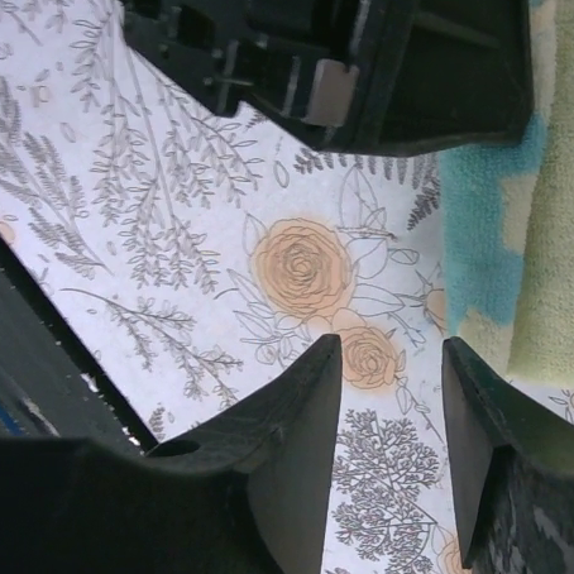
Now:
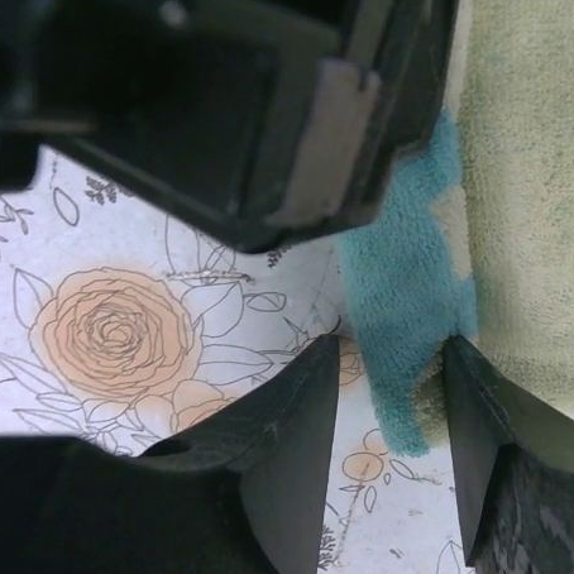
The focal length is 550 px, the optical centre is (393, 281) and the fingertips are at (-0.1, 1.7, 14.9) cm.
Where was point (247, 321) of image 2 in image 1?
[388, 269]
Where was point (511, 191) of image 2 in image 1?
out of view
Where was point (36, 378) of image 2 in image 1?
[249, 291]
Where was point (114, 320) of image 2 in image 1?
[300, 256]
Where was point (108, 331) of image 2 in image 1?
[296, 264]
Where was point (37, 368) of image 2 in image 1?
[251, 284]
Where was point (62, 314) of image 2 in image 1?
[270, 248]
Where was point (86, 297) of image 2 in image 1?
[285, 238]
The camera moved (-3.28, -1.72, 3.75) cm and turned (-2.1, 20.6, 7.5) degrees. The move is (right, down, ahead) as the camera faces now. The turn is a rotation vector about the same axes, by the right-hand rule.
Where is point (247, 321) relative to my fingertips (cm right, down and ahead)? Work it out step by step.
Same point in image 1: (388, 269)
Lens distortion: small
Without the rotation = (388, 269) rotated by (2.1, -20.6, -7.5) degrees = (178, 262)
Parallax in x = 178 − 247 = -69 px
Pixels from centre = 178 − 393 = -215 px
Depth = (focal length × move right − pixels from centre × move ahead) ÷ parallax = (550 × (-3.28) − (-215) × 3.75) ÷ (-69) = (-1804 − (-806.25)) ÷ (-69) = -997.75 ÷ (-69) = 14.5 cm
Right of the camera = (x − centre x) × depth ÷ focal length = (247 − 393) × 14.5 ÷ 550 = -3.8 cm
Down from the camera = (y − centre y) × depth ÷ focal length = (321 − 281) × 14.5 ÷ 550 = 1.1 cm
Offset = (right, down, depth) − fingertips = (-3.8, 1.1, 14.5) − (-0.1, 1.7, 14.9) = (-3.7, -0.6, -0.4) cm
Would closing now pinch that exact spot? maybe
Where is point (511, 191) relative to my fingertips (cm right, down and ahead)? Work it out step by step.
Same point in image 1: out of view, so can't triangulate
Estimated depth ≈ 13.0 cm
Right of the camera = (x − centre x) × depth ÷ focal length = (511 − 393) × 13.0 ÷ 550 = 2.8 cm
Down from the camera = (y − centre y) × depth ÷ focal length = (191 − 281) × 13.0 ÷ 550 = -2.1 cm
Offset = (right, down, depth) − fingertips = (2.8, -2.1, 13.0) − (-0.1, 1.7, 14.9) = (2.9, -3.8, -1.9) cm
Would closing now pinch that exact spot? no
